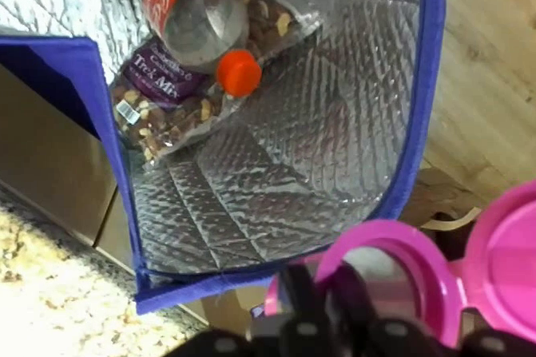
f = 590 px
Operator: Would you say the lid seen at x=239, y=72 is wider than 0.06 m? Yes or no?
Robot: No
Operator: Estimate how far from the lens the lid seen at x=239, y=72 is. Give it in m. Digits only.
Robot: 0.427
